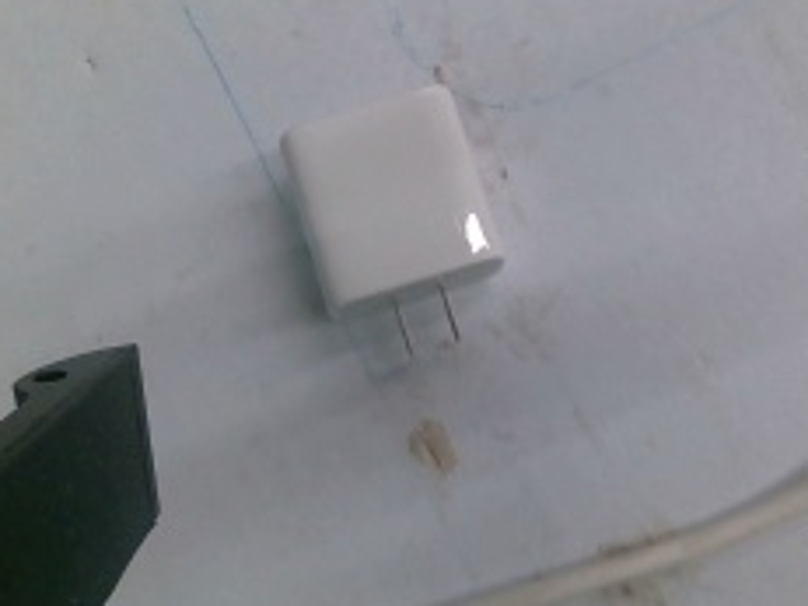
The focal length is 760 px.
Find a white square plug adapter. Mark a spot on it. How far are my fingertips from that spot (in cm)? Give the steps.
Where the fingertips would meet: at (484, 421), depth: about 11.4 cm
White square plug adapter: at (397, 218), depth: about 19.2 cm
Ahead = object depth - fingertip depth = 19.2 - 11.4 = 7.8 cm
Right of the fingertips: about -1.5 cm
Down from the fingertips: about -4.6 cm
Total distance = sqrt(ahead^2 + right^2 + down^2) = sqrt(7.8^2 + (-1.5)^2 + (-4.6)^2) = 9.2 cm
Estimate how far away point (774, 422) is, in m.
0.209
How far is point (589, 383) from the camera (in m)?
0.212
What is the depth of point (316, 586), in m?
0.208
